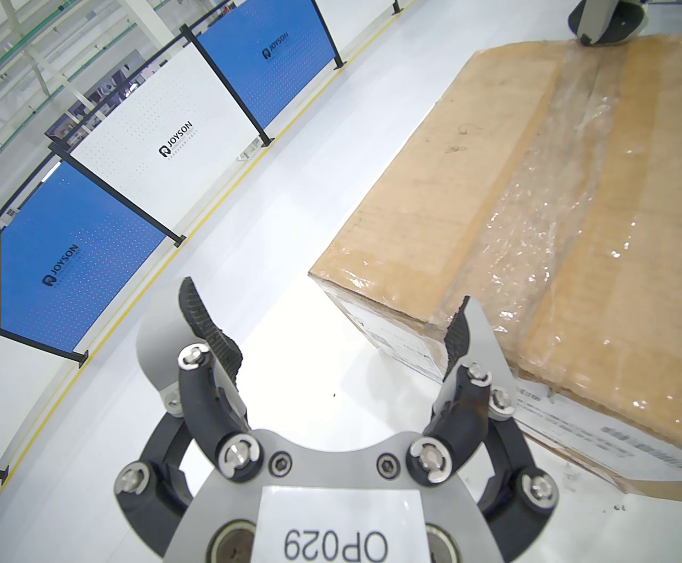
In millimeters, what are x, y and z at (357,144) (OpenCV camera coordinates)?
(201, -1072, 1884)

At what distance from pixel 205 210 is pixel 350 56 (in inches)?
101.31

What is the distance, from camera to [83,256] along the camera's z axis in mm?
2054

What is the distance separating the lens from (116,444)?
1.452 meters

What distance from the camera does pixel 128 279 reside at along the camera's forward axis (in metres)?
2.345

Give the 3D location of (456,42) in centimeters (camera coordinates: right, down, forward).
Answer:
(106.3, -207.4, 200.3)

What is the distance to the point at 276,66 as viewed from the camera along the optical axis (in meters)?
2.584

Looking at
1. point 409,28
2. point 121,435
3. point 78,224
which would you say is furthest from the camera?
point 409,28

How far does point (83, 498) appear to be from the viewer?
1.346 metres

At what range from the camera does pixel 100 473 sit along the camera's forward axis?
1.393 m

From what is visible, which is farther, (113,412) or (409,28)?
(409,28)

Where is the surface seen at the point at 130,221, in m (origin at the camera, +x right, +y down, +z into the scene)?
(-1.806, -0.598, 2.222)

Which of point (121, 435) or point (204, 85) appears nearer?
point (121, 435)

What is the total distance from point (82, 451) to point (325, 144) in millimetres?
2892

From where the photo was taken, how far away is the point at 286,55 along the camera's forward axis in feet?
8.527

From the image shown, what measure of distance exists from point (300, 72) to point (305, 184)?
1.844 meters

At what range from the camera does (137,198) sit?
222.0cm

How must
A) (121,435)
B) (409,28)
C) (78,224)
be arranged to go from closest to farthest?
(121,435) → (78,224) → (409,28)

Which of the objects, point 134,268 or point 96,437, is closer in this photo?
point 96,437

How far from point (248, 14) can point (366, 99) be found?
141.1 cm

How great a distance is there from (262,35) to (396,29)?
5.291ft

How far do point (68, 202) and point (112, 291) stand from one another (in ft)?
2.676

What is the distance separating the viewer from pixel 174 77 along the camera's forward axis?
206.4 centimetres
